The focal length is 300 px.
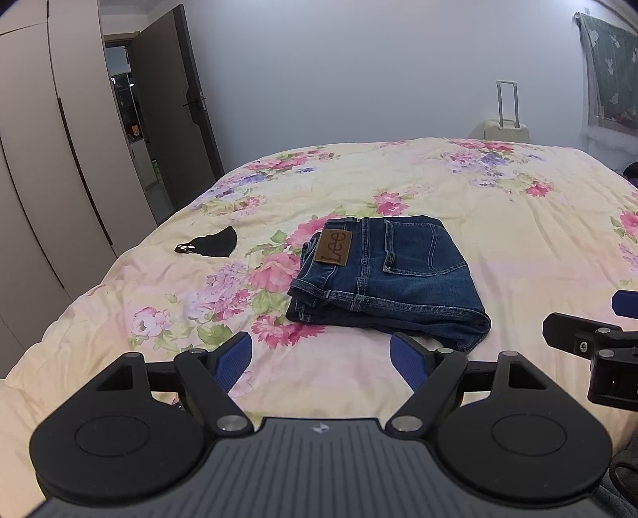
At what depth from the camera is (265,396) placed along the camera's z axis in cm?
32.5

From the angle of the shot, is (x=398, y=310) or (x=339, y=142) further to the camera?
(x=339, y=142)

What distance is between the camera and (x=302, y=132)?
2.325m

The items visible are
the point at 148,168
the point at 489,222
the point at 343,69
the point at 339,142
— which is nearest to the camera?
the point at 489,222

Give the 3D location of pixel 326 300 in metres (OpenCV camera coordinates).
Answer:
(0.010, 0.044, 0.390)

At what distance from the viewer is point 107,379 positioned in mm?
70

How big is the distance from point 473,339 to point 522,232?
320 mm

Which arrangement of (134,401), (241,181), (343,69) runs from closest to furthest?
(134,401) → (241,181) → (343,69)

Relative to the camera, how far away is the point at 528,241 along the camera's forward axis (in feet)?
1.547

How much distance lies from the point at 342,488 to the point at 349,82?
2453 millimetres

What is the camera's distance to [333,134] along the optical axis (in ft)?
7.448

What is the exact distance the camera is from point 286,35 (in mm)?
1865

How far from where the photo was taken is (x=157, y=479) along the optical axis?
0.038 metres

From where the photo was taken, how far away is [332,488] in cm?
4.2

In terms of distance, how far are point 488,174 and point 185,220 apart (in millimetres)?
912

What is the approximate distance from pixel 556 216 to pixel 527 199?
0.336 feet

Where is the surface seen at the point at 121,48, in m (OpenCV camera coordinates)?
(-2.124, -2.346, 1.979)

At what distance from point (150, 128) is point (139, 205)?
1273mm

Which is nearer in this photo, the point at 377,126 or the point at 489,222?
the point at 489,222

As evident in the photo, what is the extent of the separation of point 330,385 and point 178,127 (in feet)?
9.062

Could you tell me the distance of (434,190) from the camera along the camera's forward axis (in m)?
0.711

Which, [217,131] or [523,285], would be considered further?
[217,131]

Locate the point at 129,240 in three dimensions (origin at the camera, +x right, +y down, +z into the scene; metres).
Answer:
(-1.254, -0.174, 1.671)
